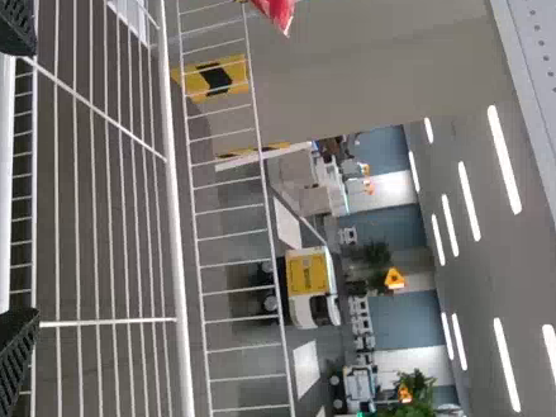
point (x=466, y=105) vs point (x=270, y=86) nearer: Point (x=270, y=86).
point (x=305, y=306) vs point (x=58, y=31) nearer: Point (x=58, y=31).
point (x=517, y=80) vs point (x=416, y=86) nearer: Point (x=517, y=80).
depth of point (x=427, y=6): 157 centimeters.
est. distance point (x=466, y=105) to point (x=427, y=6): 73 centimeters.
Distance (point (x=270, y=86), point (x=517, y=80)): 138 centimeters.
